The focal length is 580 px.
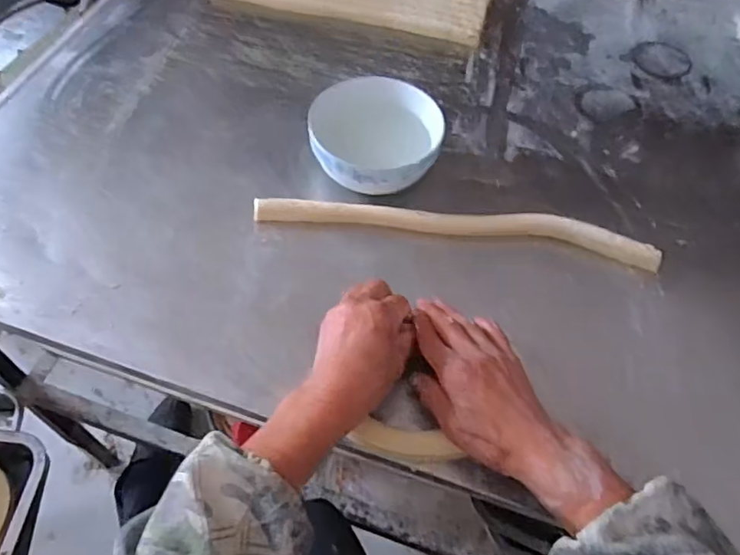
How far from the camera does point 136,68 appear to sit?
0.79 meters

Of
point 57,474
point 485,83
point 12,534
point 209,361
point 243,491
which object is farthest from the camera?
point 57,474

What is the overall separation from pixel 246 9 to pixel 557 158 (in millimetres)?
535

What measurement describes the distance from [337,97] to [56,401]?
603 mm

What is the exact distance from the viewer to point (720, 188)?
69.0 cm

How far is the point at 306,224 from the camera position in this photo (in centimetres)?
63.0

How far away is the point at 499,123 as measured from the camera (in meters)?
0.75

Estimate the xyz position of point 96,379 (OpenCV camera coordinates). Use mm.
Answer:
(-648, 241, 1342)

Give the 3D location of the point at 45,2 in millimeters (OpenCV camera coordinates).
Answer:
(-629, -533, 1041)

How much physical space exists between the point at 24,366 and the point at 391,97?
715 millimetres

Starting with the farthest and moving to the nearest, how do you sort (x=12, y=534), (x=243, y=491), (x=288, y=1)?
1. (x=288, y=1)
2. (x=12, y=534)
3. (x=243, y=491)

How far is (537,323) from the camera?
581 mm

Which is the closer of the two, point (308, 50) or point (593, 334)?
point (593, 334)

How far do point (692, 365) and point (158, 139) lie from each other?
62.7cm

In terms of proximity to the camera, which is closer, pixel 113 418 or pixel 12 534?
pixel 12 534

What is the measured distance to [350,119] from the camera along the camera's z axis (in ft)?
2.11

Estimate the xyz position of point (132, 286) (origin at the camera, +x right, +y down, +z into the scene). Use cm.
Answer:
(-24.9, 0.9, 58.9)

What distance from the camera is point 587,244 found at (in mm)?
620

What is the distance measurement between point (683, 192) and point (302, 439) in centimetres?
53.0

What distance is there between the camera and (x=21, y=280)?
0.59 m

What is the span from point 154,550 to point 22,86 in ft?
2.26

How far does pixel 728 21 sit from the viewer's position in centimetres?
88.1

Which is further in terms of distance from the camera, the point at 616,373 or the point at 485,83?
the point at 485,83
